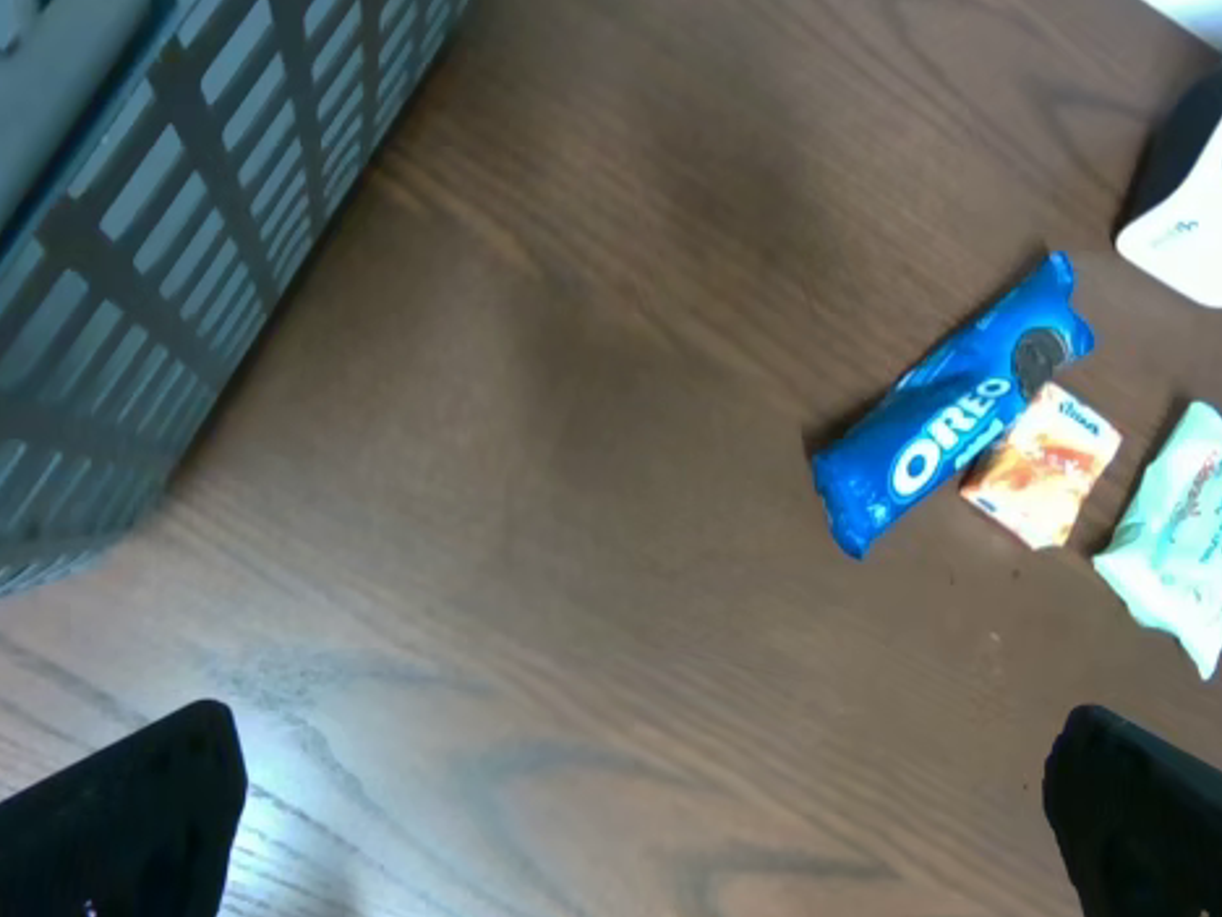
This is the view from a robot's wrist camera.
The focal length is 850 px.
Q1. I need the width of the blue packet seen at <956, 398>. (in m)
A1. Roughly 0.054 m.

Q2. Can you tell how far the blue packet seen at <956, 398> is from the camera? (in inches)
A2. Roughly 16.3 in.

